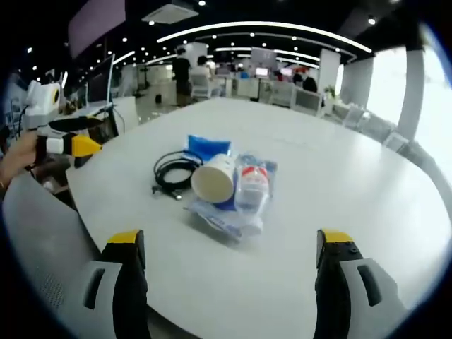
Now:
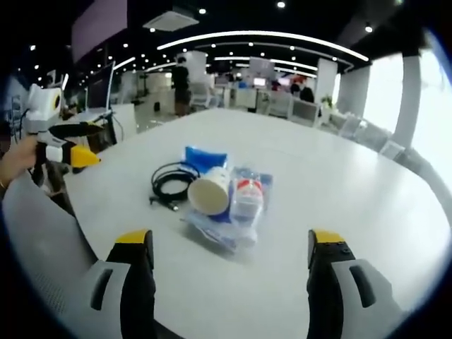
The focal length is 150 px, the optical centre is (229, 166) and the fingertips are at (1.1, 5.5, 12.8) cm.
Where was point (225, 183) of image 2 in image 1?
[229, 170]
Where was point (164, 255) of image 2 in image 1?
[167, 245]
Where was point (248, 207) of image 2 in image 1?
[254, 195]
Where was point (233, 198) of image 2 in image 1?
[238, 186]
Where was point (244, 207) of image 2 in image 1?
[249, 195]
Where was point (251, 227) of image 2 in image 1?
[256, 214]
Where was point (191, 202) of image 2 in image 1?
[195, 190]
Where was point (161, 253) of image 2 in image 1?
[163, 244]
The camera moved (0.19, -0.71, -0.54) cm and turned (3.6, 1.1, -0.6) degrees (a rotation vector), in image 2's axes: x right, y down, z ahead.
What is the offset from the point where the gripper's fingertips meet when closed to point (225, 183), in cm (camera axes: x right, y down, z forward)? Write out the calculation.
Match in image 1: (229, 170)
Lens distortion: small
With the camera's turn undone = (229, 170) rotated by (-3.6, -1.1, 0.6) degrees = (226, 179)
Parallax in y = 179 - 183 = -4 px, too small to triangulate
Depth by eye: about 25.2 cm
Right of the camera = (x - centre x) * depth / focal length = (225 - 229) * 25.2 / 150 = -0.7 cm
Down from the camera = (y - centre y) * depth / focal length = (183 - 166) * 25.2 / 150 = 2.9 cm
Offset = (right, down, depth) - fingertips = (-0.7, 2.9, 25.2) - (1.1, 5.5, 12.8) = (-1.8, -2.6, 12.4) cm
If I closed now, would that point be between the fingertips? no
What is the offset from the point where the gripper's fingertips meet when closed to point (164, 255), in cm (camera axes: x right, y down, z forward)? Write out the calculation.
Match in image 1: (167, 245)
Lens distortion: too large to triangulate
Depth by eye: about 18.7 cm
Right of the camera: about -9.9 cm
Down from the camera: about 13.7 cm
Offset = (right, down, depth) - fingertips = (-9.9, 13.7, 18.7) - (1.1, 5.5, 12.8) = (-11.0, 8.2, 5.9) cm
If I closed now, would that point be between the fingertips? no
